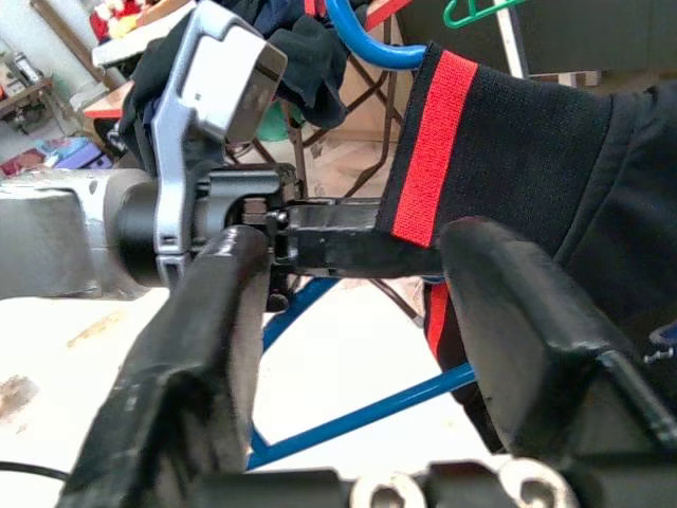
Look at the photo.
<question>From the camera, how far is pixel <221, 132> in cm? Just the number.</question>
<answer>15.6</answer>
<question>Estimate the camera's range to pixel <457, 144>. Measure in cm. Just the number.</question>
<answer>13.3</answer>
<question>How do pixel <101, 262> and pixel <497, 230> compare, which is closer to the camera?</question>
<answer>pixel <497, 230></answer>
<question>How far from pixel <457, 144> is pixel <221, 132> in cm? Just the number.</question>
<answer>8.4</answer>
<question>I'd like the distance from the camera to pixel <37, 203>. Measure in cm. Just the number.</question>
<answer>17.4</answer>
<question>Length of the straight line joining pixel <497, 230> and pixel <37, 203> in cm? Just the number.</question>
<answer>18.0</answer>
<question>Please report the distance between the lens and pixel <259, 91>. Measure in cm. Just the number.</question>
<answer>16.8</answer>
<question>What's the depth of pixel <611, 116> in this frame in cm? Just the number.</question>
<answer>13.4</answer>
